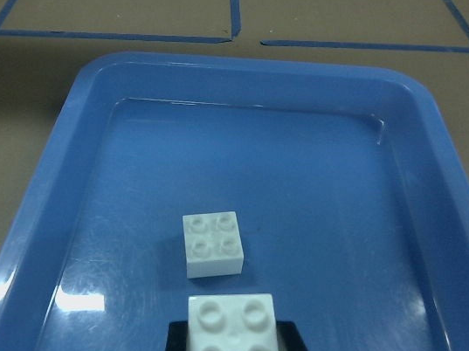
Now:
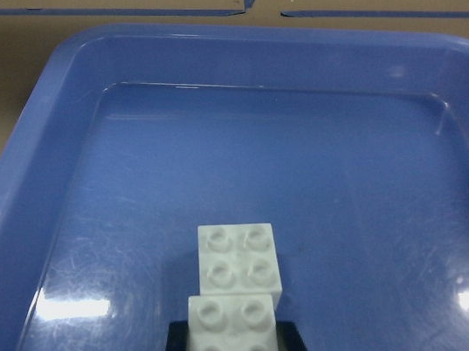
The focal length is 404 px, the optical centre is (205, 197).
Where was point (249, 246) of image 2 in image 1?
[220, 228]
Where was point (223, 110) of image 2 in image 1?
[208, 123]
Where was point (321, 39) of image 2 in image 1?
[286, 70]
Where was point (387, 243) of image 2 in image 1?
[323, 226]
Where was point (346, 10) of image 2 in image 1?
[315, 40]
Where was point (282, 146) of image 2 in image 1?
[252, 152]
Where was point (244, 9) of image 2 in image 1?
[231, 37]
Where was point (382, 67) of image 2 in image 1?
[334, 93]
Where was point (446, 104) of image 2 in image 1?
[382, 122]
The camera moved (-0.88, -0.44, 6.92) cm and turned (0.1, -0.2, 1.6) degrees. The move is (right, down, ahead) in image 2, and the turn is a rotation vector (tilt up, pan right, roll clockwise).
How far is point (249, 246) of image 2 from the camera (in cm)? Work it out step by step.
Match in image 1: (220, 228)
Lens distortion: small
Without the rotation = (220, 228) rotated by (-0.1, 0.2, -1.6) degrees = (222, 228)
Shift in x = 222 - 249 = -27 px
Pixels from centre = 222 - 205 = 17 px
Depth = (focal length · move right - pixels from centre · move ahead) / shift = (404 · (-0.88) - 17 · 6.92) / (-27) = (-355.52 - 117.64) / (-27) = -473.16 / (-27) = 17.5 cm
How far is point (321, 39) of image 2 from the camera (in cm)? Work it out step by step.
Match in image 1: (286, 70)
Lens distortion: small
Without the rotation = (286, 70) rotated by (-0.1, 0.2, -1.6) degrees = (284, 68)
Shift in x = 284 - 321 = -37 px
Pixels from centre = 284 - 205 = 79 px
Depth = (focal length · move right - pixels from centre · move ahead) / shift = (404 · (-0.88) - 79 · 6.92) / (-37) = (-355.52 - 546.68) / (-37) = -902.2 / (-37) = 24.4 cm
